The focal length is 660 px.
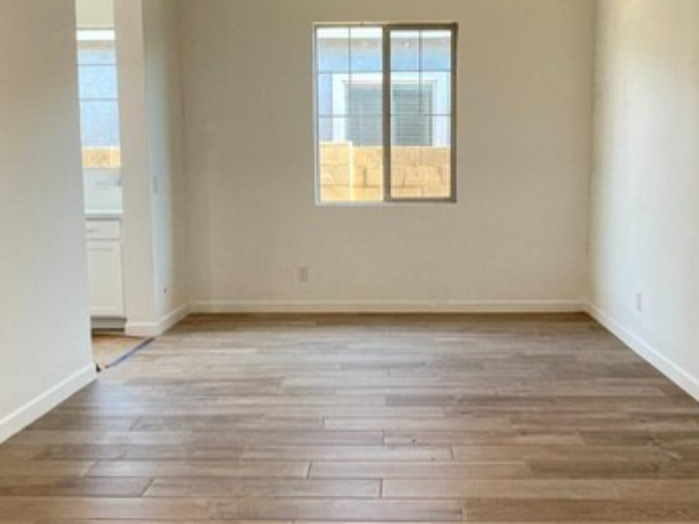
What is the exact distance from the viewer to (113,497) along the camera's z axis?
2426 mm

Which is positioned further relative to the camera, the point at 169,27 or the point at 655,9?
the point at 169,27

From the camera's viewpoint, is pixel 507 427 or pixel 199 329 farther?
pixel 199 329

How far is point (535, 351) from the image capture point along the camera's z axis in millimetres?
4160

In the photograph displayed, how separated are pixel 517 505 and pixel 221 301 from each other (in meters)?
3.67

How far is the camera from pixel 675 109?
3.38m

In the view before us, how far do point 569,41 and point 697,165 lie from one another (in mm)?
2234

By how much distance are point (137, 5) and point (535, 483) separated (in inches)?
154

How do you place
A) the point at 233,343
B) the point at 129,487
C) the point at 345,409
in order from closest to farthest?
the point at 129,487 → the point at 345,409 → the point at 233,343

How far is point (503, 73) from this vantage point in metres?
5.06

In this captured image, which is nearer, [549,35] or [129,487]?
[129,487]

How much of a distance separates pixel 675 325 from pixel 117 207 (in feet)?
13.2

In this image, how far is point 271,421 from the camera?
122 inches

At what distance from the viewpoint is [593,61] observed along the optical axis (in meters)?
4.95

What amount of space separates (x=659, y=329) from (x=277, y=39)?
353cm

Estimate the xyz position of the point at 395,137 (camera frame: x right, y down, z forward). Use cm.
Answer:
(39, -104, 534)

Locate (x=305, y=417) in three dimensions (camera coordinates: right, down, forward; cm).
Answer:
(-20, 72, 314)

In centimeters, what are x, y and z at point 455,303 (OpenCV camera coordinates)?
(88, 33, 537)

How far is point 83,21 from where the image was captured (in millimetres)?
5120

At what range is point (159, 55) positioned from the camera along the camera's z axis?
4810 mm

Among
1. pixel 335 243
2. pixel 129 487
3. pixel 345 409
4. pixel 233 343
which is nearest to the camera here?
pixel 129 487

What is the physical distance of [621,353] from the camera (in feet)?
13.3

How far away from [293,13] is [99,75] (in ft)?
5.21
